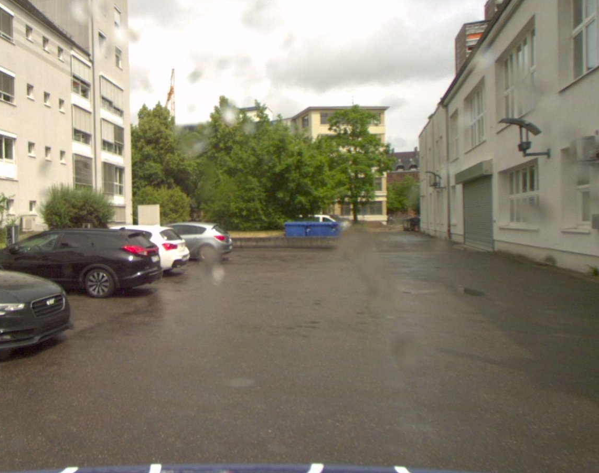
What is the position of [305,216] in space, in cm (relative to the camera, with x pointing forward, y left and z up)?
(3323, 9, 131)

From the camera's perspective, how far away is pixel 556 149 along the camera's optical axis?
1543 centimetres

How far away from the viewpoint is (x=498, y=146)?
70.9 feet

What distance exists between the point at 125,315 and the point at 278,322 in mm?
2912

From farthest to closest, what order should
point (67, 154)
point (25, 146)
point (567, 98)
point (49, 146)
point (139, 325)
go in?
point (67, 154) → point (49, 146) → point (25, 146) → point (567, 98) → point (139, 325)

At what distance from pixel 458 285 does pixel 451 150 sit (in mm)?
21928

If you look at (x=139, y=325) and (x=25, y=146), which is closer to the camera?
(x=139, y=325)

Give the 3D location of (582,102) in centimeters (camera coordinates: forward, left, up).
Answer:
(1365, -618, 317)

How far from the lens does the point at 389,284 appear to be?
1237 centimetres

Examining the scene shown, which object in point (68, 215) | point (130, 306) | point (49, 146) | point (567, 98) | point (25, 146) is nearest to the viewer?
point (130, 306)

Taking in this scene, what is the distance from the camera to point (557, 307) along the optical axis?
954cm

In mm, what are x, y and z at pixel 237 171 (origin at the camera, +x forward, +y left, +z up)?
(33956, 4716, 4576)

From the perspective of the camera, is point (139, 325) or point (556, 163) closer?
point (139, 325)

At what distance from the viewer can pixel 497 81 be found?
70.0ft

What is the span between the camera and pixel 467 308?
30.3ft

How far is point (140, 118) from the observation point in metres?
54.4

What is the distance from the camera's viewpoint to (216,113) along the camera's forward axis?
48250 millimetres

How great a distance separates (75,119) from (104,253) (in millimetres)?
21350

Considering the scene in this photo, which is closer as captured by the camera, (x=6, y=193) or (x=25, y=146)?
(x=6, y=193)

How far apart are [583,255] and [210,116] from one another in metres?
41.2

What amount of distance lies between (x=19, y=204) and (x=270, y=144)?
16.7 m

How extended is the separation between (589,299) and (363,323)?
4.58m

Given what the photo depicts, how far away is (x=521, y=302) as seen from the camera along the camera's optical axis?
989 cm
